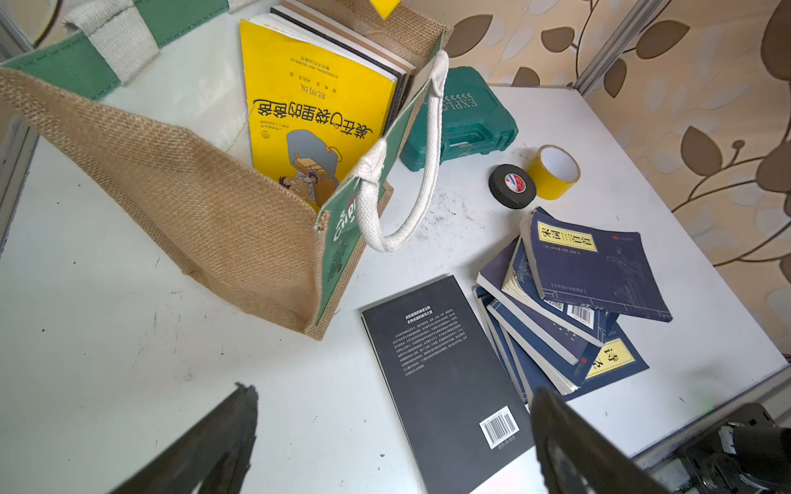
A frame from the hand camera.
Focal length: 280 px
(1) Which side edge of the image is the canvas bag at (243,235) close to, left or right?
Solution: left
(2) If this photo were rotated 90 degrees counterclockwise, would the navy book at (589,264) end up above or below the black book at (465,419)?
Solution: above
(3) If the picture were reflected across its vertical centre line, is the navy book at (589,264) then to the left or right of the black book at (465,419)?
Solution: left
(4) If arms enter from the left and right edges of the photo and the nearer arm always does the grasp, should the left arm take the canvas bag at (243,235)?
Solution: yes
